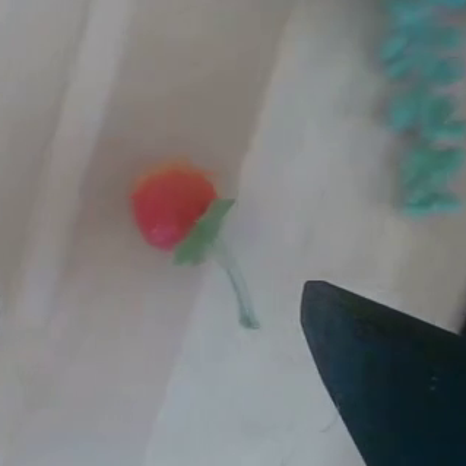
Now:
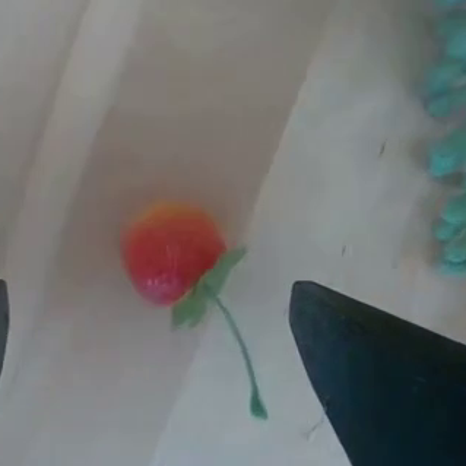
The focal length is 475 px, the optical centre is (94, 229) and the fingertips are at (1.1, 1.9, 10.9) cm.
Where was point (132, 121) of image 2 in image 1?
[133, 99]
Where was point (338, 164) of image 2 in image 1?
[310, 124]
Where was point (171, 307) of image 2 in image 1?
[173, 250]
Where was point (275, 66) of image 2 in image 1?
[251, 45]
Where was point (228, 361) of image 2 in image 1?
[225, 295]
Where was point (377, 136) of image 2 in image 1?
[342, 98]
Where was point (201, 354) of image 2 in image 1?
[202, 293]
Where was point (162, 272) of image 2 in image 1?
[165, 220]
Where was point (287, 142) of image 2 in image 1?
[266, 107]
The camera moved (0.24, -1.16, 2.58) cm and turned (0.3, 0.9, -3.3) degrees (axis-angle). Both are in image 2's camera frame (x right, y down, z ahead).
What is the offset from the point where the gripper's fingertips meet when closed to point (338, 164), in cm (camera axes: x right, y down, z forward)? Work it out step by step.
Match in image 1: (310, 124)
Lens distortion: small
With the camera's turn undone = (310, 124) rotated by (-0.3, -0.9, 3.3) degrees = (306, 140)
Parallax in x = 306 - 338 = -32 px
Pixels from centre = 306 - 94 = 212 px
Depth = (focal length · move right - pixels from centre · move ahead) / parallax = (475 · 0.24 - 212 · 2.58) / (-32) = (114 - 546.96) / (-32) = -432.96 / (-32) = 13.5 cm
Right of the camera = (x - centre x) · depth / focal length = (338 - 94) · 13.5 / 475 = 6.9 cm
Down from the camera = (y - centre y) · depth / focal length = (164 - 229) · 13.5 / 475 = -1.8 cm
From the fingertips = (right, down, depth) - fingertips = (6.9, -1.8, 13.5) - (1.1, 1.9, 10.9) = (5.8, -3.7, 2.6) cm
Between the fingers? no
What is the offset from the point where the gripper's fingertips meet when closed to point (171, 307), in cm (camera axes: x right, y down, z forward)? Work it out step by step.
Match in image 1: (173, 250)
Lens distortion: small
With the camera's turn undone = (173, 250) rotated by (-0.3, -0.9, 3.3) degrees = (164, 257)
Parallax in y = 257 - 307 = -50 px
Pixels from centre = 257 - 229 = 28 px
Depth = (focal length · move down - pixels from centre · move ahead) / parallax = (475 · (-1.16) - 28 · 2.58) / (-50) = (-551 - 72.24) / (-50) = -623.24 / (-50) = 12.5 cm
Right of the camera = (x - centre x) · depth / focal length = (171 - 94) · 12.5 / 475 = 2.0 cm
Down from the camera = (y - centre y) · depth / focal length = (307 - 229) · 12.5 / 475 = 2.1 cm
From the fingertips = (right, down, depth) - fingertips = (2.0, 2.1, 12.5) - (1.1, 1.9, 10.9) = (0.9, 0.2, 1.6) cm
Between the fingers? maybe
